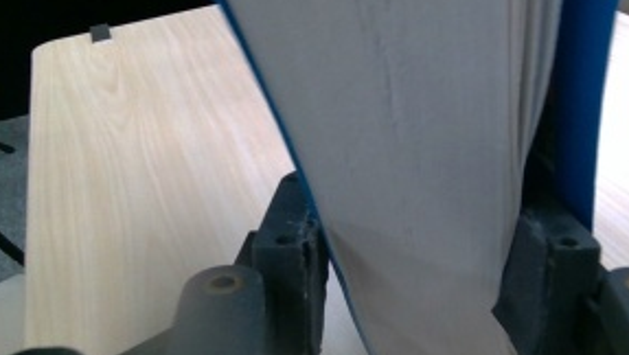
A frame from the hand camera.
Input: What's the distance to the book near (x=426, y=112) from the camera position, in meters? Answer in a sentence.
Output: Relative to the camera, the book near (x=426, y=112) sits at a depth of 0.07 m.
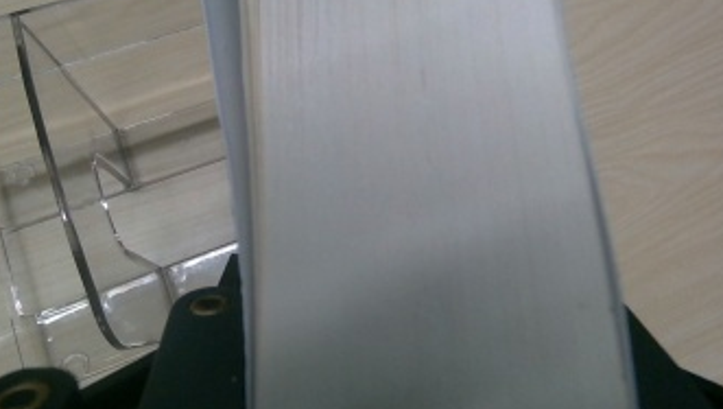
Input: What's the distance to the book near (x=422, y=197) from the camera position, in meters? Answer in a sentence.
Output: Relative to the camera, the book near (x=422, y=197) sits at a depth of 0.07 m.
